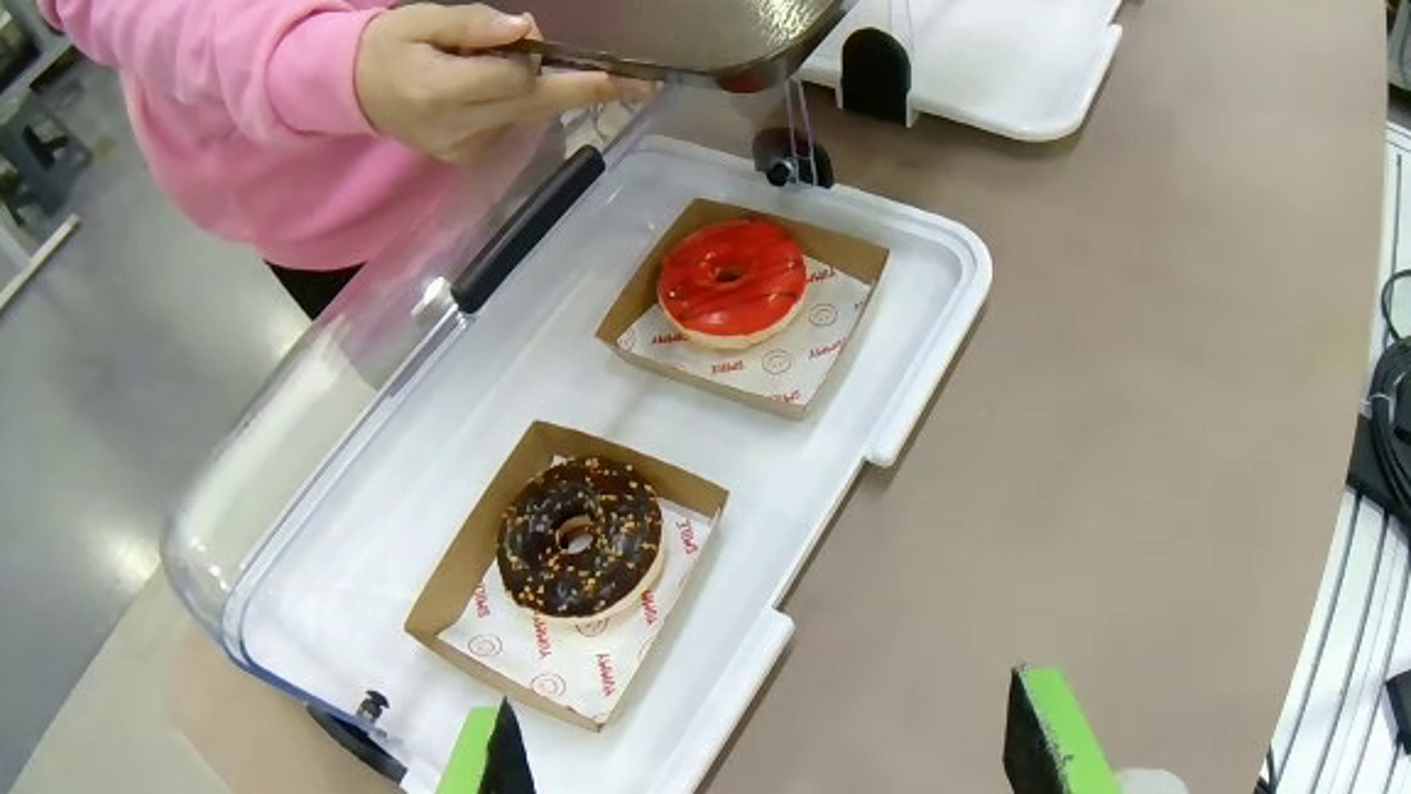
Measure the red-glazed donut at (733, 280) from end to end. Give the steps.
Actual size ≈ 9.3 cm
Opposite edges: (666, 317), (799, 250)
Size in the image = √((799 − 666)² + (317 − 250)²) = 149 px
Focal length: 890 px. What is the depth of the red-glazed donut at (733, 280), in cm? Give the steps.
Depth = focal length × actual size / size in the image = 890 × 9.3 / 149 = 55.6 cm
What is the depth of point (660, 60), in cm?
38.0
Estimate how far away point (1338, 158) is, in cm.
58.1
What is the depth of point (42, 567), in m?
1.66
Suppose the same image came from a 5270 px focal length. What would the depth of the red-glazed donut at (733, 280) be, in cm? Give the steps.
Depth = focal length × actual size / size in the image = 5270 × 9.3 / 149 = 328.9 cm
